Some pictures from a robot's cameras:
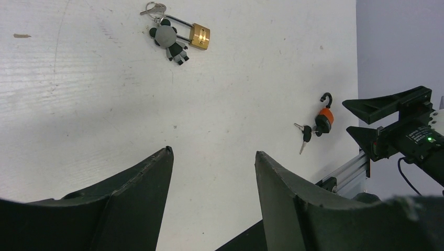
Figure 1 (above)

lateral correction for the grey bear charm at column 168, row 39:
left
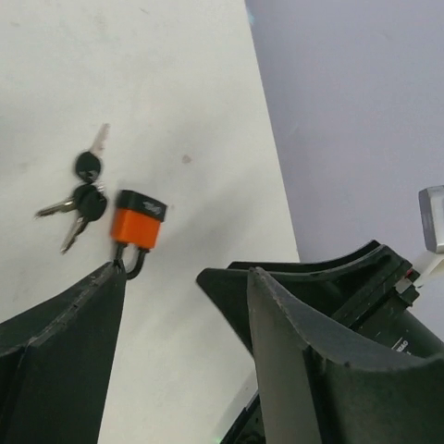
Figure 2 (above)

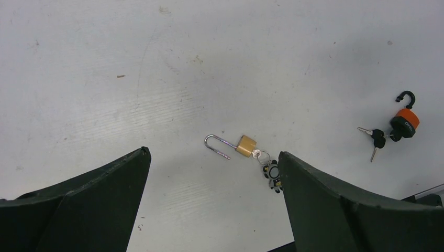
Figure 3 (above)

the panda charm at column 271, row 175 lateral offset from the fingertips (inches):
right by 3.5
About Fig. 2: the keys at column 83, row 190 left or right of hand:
left
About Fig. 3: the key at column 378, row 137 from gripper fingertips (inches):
16.9
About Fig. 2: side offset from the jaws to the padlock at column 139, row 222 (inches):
left by 1.7
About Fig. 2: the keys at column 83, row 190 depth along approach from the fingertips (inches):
5.0
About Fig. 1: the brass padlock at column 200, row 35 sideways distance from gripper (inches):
left by 1.0
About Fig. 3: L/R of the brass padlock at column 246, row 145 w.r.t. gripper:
right
